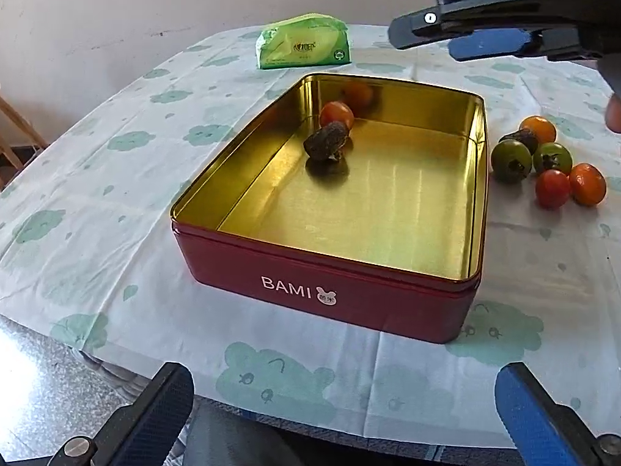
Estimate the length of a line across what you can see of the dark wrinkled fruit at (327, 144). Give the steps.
True size: about 3.9 cm
Edges: (309, 156), (348, 132)
Size in the image = sqrt((348 - 309)^2 + (156 - 132)^2) = 46 px
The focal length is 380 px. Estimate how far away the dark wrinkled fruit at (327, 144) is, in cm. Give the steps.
Depth = focal length * true size / size in the image = 380 * 3.9 / 46 = 32.2 cm
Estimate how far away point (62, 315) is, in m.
0.211
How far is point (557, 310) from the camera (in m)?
0.210
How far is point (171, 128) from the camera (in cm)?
38.2
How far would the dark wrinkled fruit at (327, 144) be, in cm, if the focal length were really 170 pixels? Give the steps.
Depth = focal length * true size / size in the image = 170 * 3.9 / 46 = 14.4 cm
